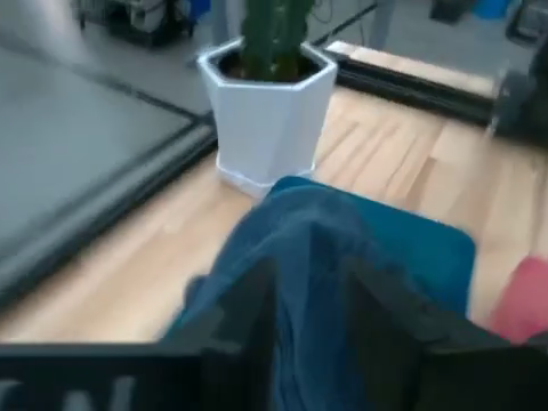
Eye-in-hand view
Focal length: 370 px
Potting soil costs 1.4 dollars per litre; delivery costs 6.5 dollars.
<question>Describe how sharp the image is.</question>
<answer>blurry</answer>
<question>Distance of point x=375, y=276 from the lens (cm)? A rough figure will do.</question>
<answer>9 cm</answer>
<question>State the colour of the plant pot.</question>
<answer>white</answer>
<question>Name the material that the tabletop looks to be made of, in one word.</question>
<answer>wood</answer>
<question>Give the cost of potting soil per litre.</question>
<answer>1.4 dollars</answer>
